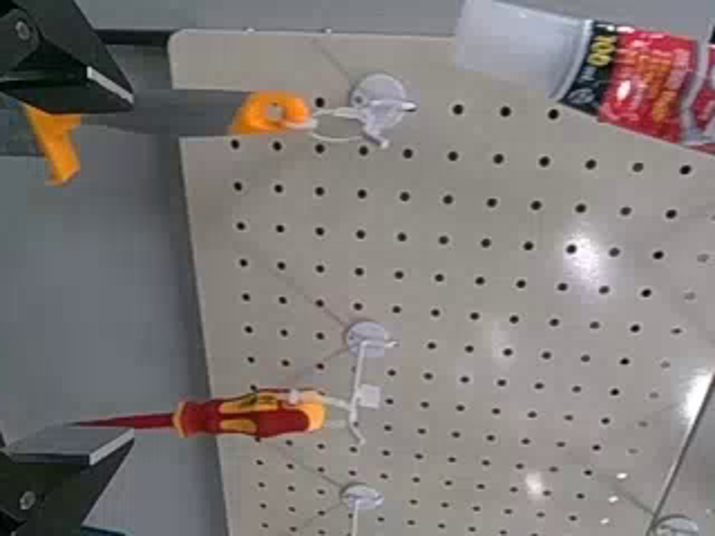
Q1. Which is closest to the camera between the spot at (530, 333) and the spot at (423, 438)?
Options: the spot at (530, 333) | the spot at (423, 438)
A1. the spot at (530, 333)

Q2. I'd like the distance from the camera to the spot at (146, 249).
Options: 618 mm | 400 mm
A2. 400 mm

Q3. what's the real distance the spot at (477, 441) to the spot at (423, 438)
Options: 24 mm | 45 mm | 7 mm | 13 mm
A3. 45 mm

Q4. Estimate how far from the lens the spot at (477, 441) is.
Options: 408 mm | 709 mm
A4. 408 mm

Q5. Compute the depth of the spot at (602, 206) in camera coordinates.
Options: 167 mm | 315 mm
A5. 315 mm

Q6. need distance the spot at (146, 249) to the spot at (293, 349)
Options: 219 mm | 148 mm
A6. 148 mm

